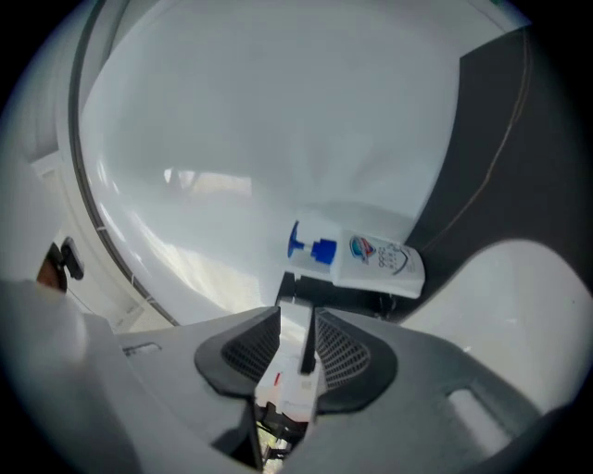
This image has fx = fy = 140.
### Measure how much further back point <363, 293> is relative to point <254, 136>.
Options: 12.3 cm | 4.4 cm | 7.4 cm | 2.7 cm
4.4 cm

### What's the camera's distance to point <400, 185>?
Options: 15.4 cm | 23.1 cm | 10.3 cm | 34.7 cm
15.4 cm

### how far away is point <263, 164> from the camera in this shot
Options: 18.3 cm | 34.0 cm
18.3 cm

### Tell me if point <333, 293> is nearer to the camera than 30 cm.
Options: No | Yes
Yes

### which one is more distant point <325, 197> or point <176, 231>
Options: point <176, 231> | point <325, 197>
point <176, 231>

